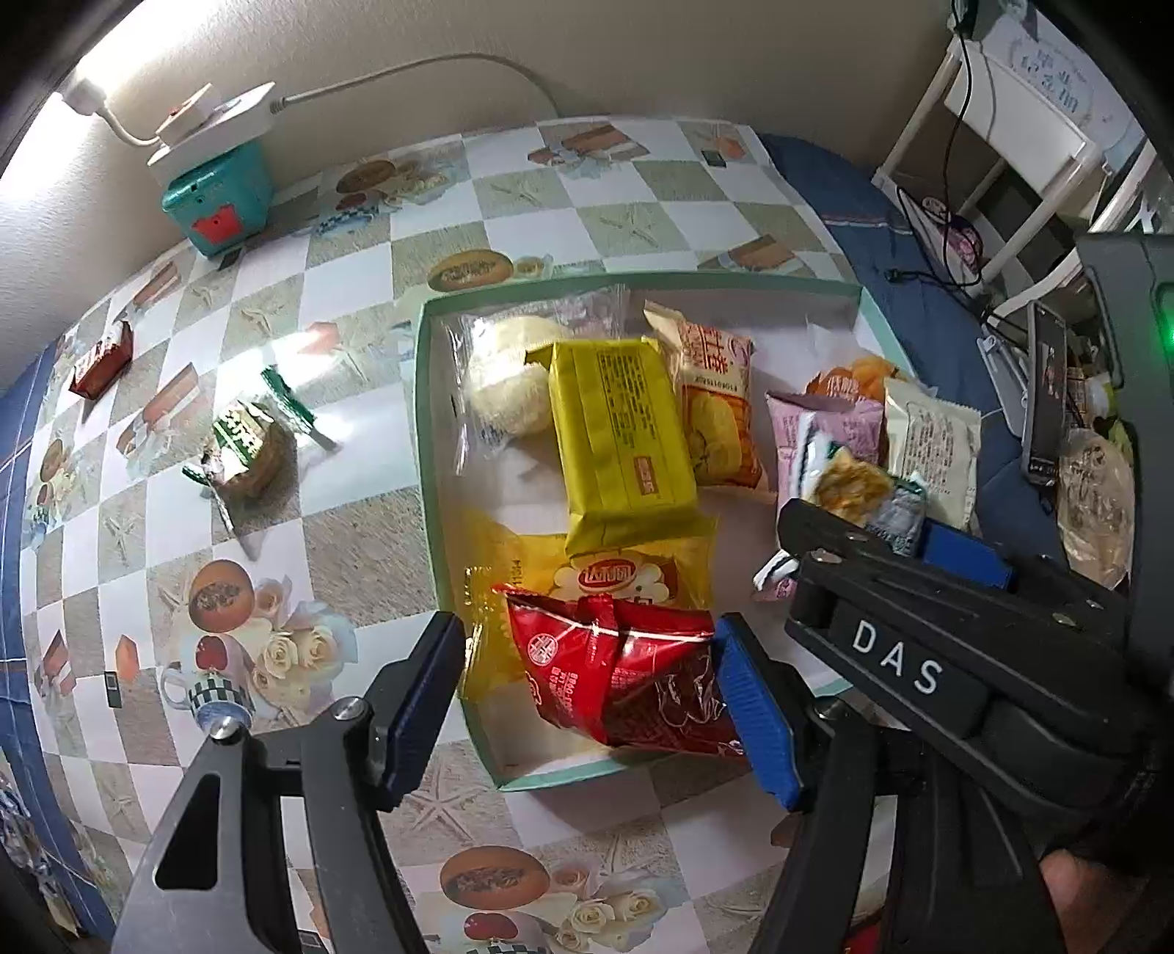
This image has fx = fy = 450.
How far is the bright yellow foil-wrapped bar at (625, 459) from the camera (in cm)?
17.0
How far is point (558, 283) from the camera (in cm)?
21.1
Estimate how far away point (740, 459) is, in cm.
18.5
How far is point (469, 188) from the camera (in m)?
0.270
